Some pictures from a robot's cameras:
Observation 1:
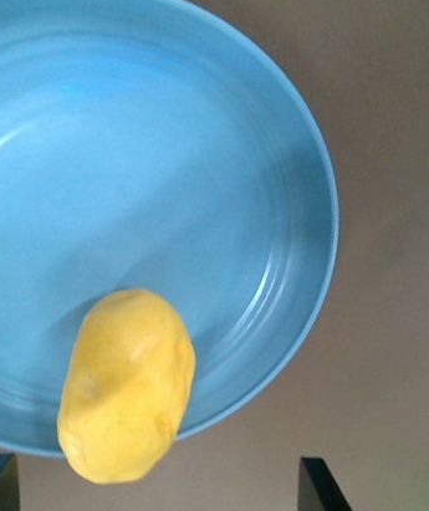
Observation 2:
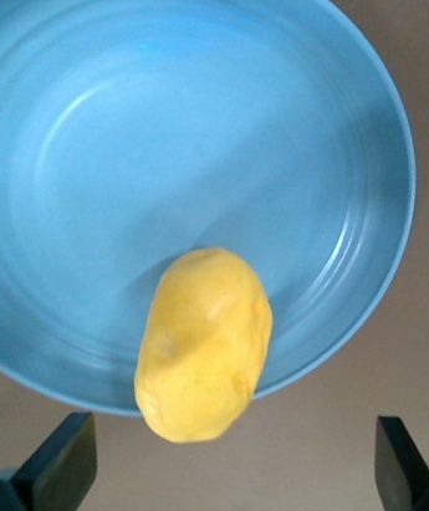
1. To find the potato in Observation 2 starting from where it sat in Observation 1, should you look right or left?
Right.
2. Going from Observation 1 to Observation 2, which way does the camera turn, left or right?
Left.
